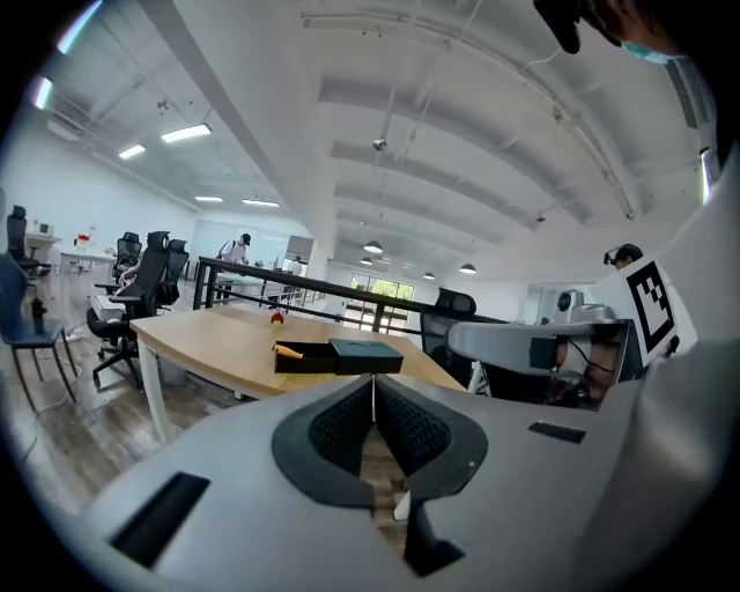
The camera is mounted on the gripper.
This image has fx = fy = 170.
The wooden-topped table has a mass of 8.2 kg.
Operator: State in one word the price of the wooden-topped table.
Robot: Unknown
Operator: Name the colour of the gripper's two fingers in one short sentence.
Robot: The gripper's two fingers are black.
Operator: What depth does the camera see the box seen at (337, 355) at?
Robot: 0.53 metres.
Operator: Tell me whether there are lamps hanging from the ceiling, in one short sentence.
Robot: Yes, there are lamps hanging from the ceiling.
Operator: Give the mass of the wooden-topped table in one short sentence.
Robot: The wooden-topped table has a mass of 8.2 kg.
